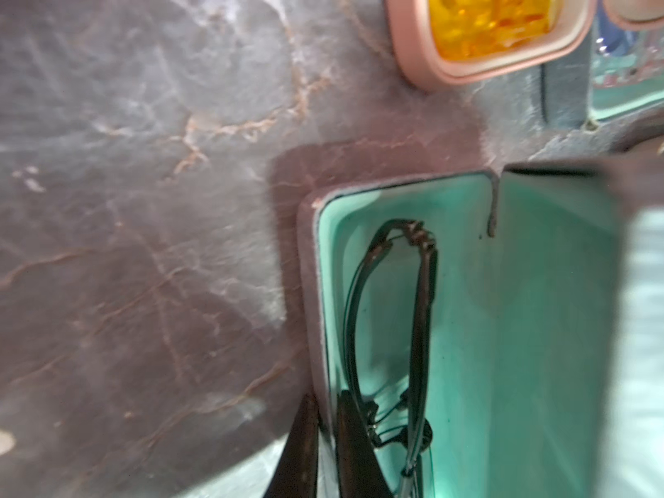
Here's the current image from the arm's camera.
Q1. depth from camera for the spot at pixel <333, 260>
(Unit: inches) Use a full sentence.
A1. Seen from the camera, the spot at pixel <333, 260> lies at a depth of 3.5 inches.

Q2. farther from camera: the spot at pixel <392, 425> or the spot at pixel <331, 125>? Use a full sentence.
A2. Between the spot at pixel <392, 425> and the spot at pixel <331, 125>, the greater distance from the camera belongs to the spot at pixel <392, 425>.

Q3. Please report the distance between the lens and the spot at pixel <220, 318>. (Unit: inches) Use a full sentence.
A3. The distance from the camera to the spot at pixel <220, 318> is 3.2 inches.

